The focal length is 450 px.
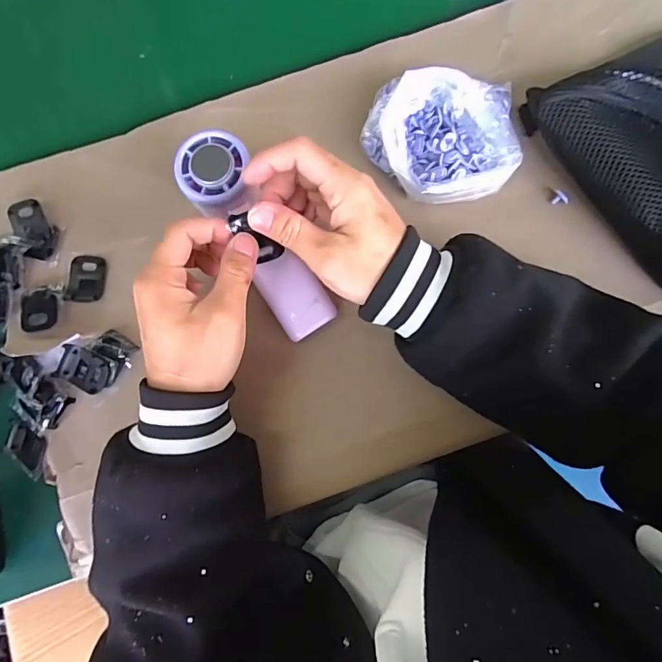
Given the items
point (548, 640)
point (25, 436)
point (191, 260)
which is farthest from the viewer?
point (25, 436)

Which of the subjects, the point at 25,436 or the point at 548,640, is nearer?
the point at 548,640

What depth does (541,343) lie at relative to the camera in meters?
0.276

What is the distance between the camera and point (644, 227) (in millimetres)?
330

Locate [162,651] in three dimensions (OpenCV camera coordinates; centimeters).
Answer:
(-10.5, 19.9, 27.8)

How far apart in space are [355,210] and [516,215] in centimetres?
17.7

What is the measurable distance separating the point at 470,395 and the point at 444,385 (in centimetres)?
2.0

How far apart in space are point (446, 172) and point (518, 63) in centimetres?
12.4

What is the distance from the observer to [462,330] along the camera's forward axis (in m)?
0.273

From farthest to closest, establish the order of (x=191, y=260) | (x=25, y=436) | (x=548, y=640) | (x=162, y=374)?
1. (x=25, y=436)
2. (x=191, y=260)
3. (x=162, y=374)
4. (x=548, y=640)

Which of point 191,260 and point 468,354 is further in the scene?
point 191,260

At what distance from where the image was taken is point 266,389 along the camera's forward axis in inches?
13.79

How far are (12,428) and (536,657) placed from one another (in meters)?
0.386

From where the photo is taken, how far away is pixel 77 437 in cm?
35.1

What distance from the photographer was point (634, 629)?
17.6cm

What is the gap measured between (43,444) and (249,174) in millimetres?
262

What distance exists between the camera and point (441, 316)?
0.277 m

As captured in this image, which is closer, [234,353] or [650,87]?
[234,353]

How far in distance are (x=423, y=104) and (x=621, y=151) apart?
0.156 metres

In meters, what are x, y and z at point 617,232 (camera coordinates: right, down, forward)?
(0.225, -0.078, 0.351)

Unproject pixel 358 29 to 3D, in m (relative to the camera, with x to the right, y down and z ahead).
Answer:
(0.032, -0.347, 0.515)

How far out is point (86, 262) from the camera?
372 mm

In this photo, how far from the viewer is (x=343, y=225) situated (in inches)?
10.70
